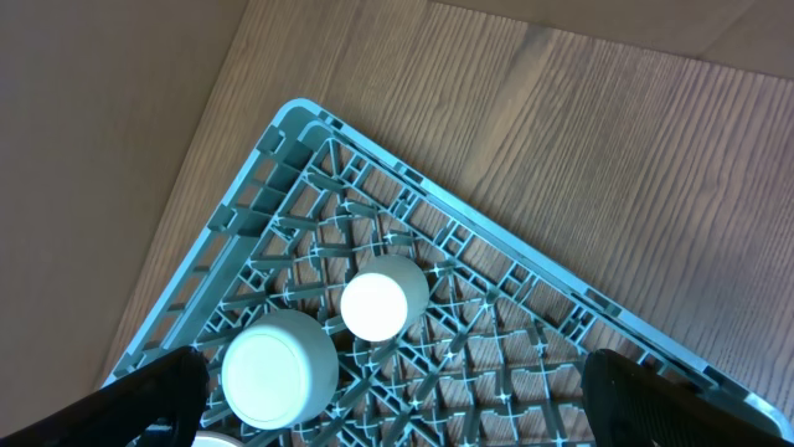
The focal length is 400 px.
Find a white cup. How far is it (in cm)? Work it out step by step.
Location: (387, 292)
Opposite edges: (359, 273), (409, 324)
Size in the image = √((409 - 359)² + (324 - 273)²) = 71 px
Actual size ≈ 5.9 cm
Distance from the camera = focal length · actual size / size in the image = 400 · 5.9 / 71 = 33.2 cm
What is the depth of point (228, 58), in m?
0.554
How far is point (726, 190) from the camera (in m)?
0.383
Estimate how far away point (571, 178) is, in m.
0.421
